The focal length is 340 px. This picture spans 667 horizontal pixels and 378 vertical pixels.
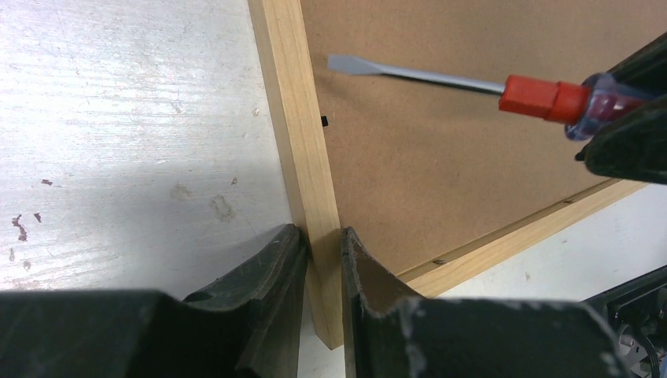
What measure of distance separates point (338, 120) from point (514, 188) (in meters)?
0.132

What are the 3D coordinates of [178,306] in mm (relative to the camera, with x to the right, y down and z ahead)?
(-16, 12, 35)

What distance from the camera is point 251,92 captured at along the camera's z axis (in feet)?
0.447

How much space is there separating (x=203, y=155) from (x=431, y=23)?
12.8cm

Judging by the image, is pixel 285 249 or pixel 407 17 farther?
pixel 407 17

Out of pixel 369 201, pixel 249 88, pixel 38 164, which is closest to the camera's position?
pixel 38 164

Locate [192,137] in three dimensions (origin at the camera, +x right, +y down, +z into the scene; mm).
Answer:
(-53, -21, 128)

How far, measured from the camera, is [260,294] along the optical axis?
0.244ft

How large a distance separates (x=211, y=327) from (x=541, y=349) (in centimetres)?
3.7

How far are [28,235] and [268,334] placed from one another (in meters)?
0.097

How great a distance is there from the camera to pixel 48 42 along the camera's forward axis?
0.106 meters

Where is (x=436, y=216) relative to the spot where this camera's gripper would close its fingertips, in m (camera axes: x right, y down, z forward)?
(0.062, -0.005, 0.034)

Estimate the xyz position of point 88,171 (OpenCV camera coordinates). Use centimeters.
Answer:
(-8.2, -0.7, 11.4)

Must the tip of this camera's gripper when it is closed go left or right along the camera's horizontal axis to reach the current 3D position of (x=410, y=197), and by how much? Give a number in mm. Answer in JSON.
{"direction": "right", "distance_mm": 45}

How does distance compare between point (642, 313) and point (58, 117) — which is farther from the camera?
point (642, 313)

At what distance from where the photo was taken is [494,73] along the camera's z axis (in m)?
0.194

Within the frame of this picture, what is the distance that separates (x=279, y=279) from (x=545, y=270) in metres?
0.240

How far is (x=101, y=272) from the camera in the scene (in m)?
0.118

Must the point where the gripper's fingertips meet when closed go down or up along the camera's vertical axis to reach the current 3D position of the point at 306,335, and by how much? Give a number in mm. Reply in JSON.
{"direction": "down", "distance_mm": 49}

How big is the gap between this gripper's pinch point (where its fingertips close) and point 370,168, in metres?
0.038

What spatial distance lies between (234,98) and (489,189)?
0.153m

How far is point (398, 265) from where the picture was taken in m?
0.174

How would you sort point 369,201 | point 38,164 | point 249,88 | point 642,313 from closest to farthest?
point 38,164 < point 249,88 < point 369,201 < point 642,313

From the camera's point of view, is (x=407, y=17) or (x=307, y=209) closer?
(x=307, y=209)

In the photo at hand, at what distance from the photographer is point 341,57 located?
0.138 m

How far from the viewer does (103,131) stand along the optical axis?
0.114m

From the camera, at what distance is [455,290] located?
0.679ft
